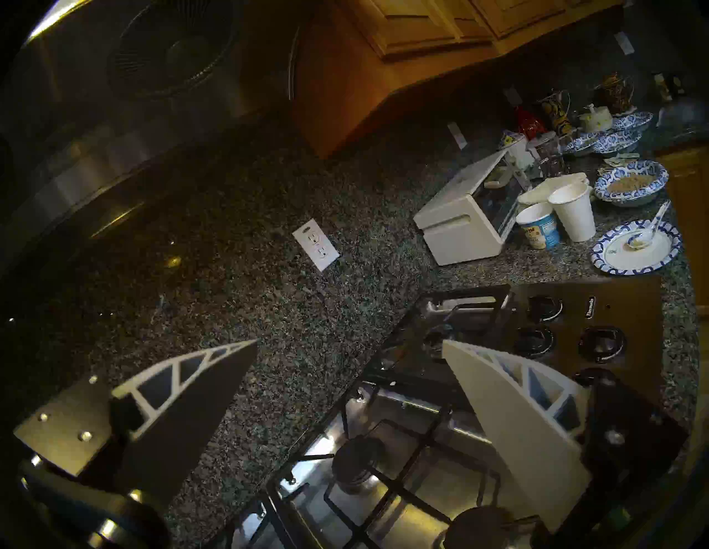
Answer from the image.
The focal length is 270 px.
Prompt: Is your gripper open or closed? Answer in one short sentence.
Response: My gripper is open.

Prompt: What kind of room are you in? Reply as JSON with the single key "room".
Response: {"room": "kitchen"}

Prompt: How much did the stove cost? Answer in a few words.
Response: Can't tell from the photo.

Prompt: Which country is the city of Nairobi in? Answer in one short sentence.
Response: Nairobi is in Kenya.

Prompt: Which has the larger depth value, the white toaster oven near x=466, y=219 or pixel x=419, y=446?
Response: The white toaster oven near x=466, y=219

